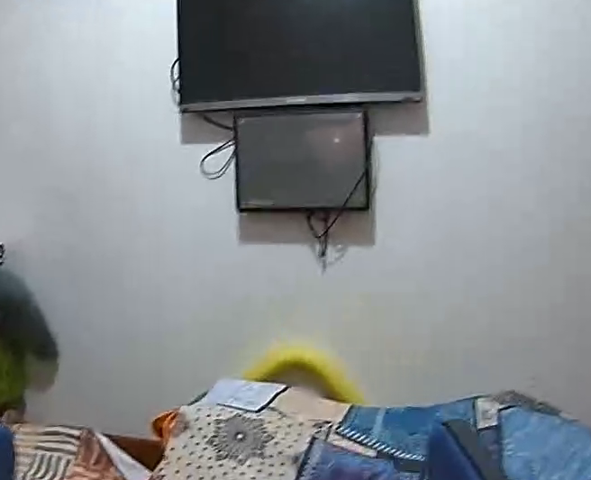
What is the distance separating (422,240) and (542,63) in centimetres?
67.7

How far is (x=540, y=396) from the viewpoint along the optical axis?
5.259ft

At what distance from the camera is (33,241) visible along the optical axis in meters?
1.84

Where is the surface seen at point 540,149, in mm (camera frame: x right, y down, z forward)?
(745, -277, 1559)

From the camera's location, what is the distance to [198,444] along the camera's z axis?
0.84 m

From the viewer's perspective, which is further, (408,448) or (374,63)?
(374,63)

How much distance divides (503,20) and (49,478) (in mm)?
1770

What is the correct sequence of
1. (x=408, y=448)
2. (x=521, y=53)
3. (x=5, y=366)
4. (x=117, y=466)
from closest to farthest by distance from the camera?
(x=408, y=448) → (x=117, y=466) → (x=521, y=53) → (x=5, y=366)

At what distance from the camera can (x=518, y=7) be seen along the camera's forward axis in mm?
1541

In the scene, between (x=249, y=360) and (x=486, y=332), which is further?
(x=249, y=360)

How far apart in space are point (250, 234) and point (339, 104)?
1.581 ft

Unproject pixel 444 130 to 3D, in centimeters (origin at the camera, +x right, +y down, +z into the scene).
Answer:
(44.9, -32.8, 160.5)

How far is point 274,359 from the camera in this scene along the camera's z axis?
1.71 metres

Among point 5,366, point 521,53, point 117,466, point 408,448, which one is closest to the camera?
point 408,448

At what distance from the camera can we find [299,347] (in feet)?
5.63

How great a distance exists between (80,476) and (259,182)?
0.95 meters

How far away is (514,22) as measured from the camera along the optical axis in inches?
60.89

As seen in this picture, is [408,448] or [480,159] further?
[480,159]

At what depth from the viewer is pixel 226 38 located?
63.82 inches

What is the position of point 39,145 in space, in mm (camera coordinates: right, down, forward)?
(-900, -351, 1818)

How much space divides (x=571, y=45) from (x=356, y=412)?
1.30 metres

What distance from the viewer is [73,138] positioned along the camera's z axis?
179.6cm

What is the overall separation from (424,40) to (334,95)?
0.34 metres
